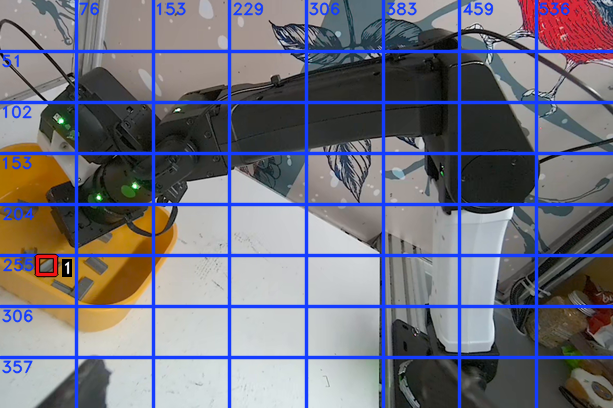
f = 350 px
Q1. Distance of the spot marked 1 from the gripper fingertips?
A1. 41.9 cm

